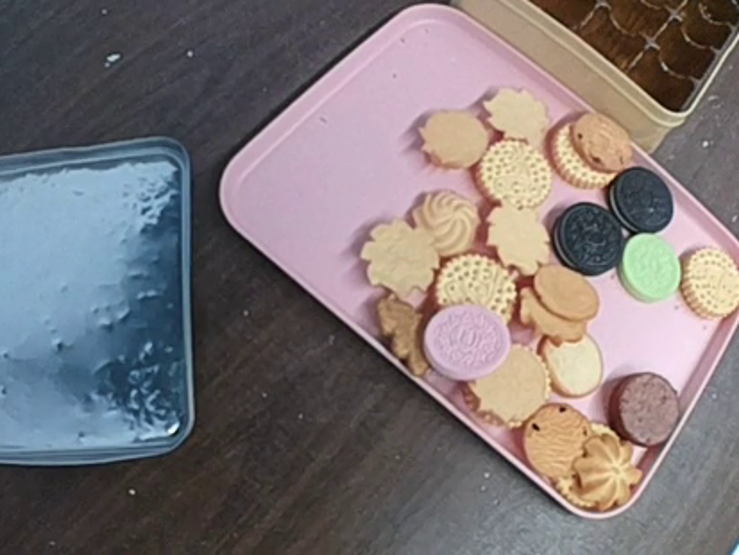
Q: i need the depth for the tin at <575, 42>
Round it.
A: Maybe 35 centimetres.
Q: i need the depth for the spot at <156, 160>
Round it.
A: Maybe 35 centimetres.
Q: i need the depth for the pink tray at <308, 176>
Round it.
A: Maybe 36 centimetres.
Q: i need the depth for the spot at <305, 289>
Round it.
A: Maybe 34 centimetres.
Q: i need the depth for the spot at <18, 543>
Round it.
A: Maybe 28 centimetres.
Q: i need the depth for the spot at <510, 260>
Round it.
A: Maybe 34 centimetres.
